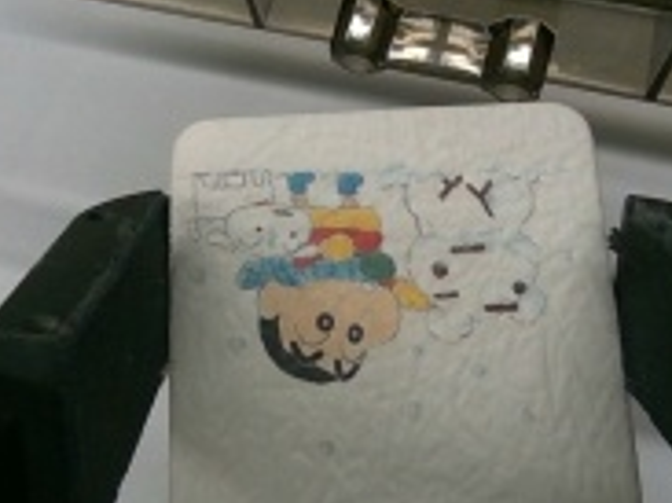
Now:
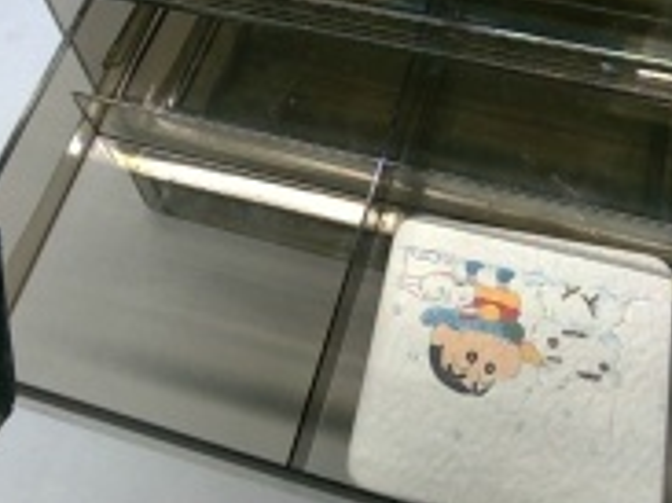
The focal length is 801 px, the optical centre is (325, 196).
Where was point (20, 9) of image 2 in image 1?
out of view
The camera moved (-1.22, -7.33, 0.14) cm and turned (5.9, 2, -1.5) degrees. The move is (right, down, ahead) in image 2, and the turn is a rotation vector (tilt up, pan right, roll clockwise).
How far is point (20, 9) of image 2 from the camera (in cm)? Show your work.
Match in image 1: out of view, so can't triangulate
Depth ≈ 31.6 cm
